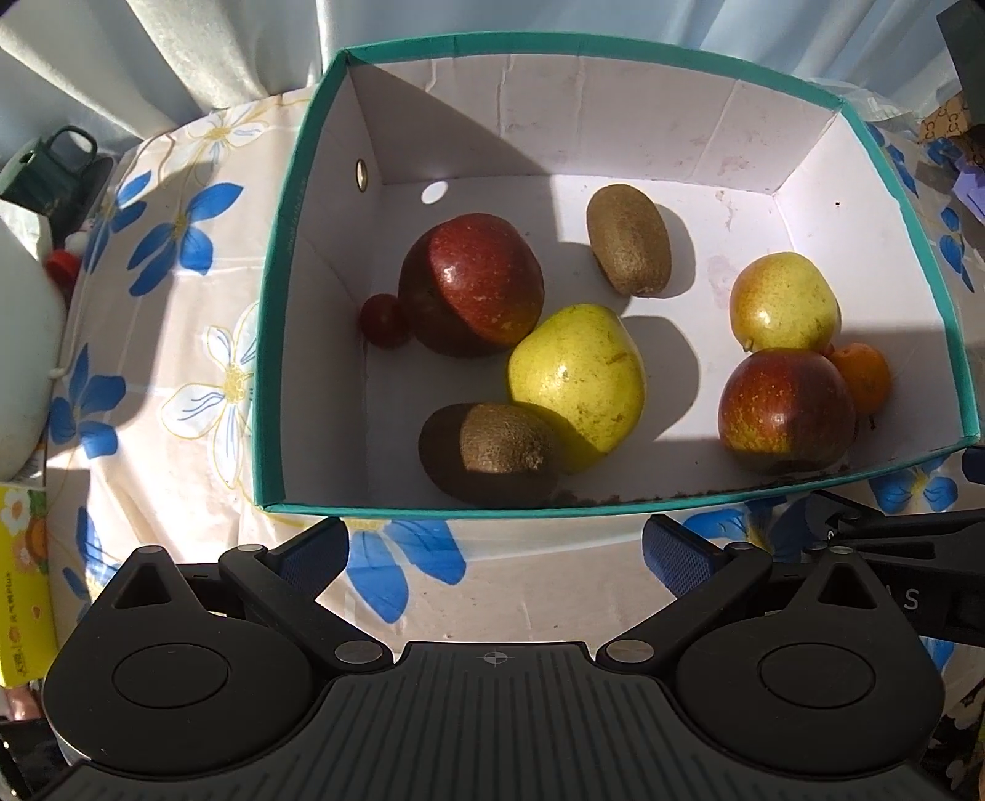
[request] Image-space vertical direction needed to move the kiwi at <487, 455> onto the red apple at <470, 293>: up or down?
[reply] Up.
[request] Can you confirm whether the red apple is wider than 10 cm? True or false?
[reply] False.
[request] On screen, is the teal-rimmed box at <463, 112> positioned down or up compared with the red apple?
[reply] Up.
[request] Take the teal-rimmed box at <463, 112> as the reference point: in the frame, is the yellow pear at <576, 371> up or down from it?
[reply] Down.
